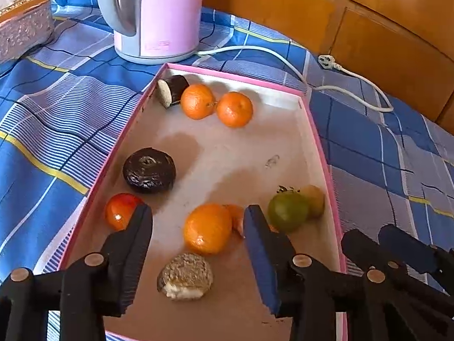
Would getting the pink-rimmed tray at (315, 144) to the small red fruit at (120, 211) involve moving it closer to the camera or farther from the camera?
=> closer
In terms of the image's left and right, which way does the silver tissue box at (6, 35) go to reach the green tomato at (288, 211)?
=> right
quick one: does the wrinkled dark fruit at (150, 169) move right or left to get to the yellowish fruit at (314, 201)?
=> right
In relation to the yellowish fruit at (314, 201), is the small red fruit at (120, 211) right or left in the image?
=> left
